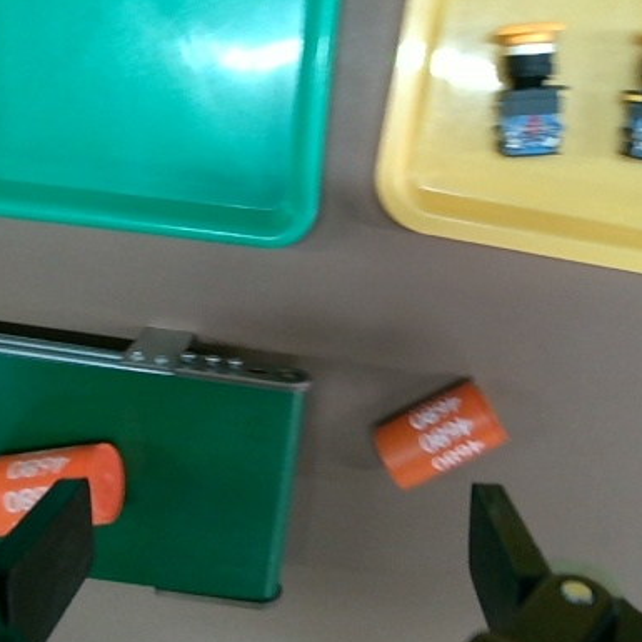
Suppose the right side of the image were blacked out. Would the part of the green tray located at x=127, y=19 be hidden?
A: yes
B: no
B
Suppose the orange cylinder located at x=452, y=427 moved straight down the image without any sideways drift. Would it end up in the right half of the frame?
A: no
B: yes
B
